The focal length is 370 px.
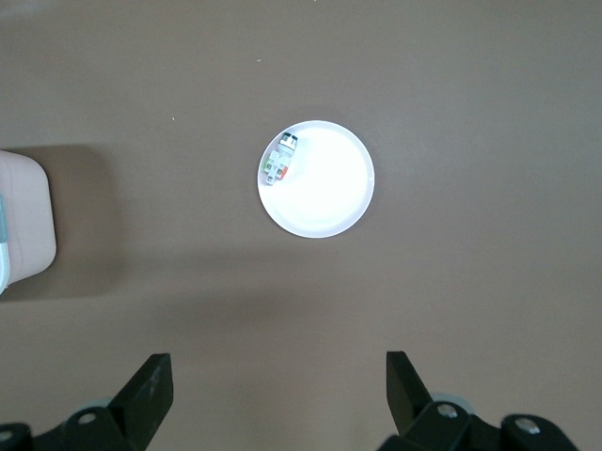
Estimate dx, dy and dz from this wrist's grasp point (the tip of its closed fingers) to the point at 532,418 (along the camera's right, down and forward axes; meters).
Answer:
(0.072, -0.008, -0.067)

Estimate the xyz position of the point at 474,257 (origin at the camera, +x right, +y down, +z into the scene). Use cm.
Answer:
(28.2, 5.1, 59.7)

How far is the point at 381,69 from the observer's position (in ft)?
1.883

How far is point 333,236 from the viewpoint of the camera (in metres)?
0.600

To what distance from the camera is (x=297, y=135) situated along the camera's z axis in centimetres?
58.1

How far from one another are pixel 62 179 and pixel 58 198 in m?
0.032

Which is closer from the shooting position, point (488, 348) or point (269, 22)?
point (269, 22)

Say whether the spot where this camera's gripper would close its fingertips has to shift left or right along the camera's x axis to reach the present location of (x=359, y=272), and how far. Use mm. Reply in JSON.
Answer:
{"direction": "right", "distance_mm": 104}

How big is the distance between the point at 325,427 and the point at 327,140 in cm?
49.0

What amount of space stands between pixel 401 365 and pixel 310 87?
524mm

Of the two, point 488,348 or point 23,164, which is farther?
point 488,348

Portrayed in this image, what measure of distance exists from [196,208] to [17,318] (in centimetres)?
37.5

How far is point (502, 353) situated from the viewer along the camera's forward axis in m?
0.610

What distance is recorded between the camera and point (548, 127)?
575 mm

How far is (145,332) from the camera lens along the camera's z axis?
62.3 centimetres

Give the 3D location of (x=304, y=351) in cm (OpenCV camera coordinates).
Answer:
(0.2, 21.3, 61.9)

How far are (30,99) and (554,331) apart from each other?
0.951 meters

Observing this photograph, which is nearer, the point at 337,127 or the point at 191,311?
the point at 337,127

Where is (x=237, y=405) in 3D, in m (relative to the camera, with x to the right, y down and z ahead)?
(-0.115, 0.312, 0.631)

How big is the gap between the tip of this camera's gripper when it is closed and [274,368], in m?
0.496

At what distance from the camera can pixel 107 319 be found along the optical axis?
624 millimetres

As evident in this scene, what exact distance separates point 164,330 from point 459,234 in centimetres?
52.2

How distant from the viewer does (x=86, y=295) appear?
0.621 meters

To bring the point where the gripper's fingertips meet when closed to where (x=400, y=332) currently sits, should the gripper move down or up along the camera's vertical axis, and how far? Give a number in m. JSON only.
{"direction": "down", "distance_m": 0.117}

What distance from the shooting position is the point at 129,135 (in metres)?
0.594
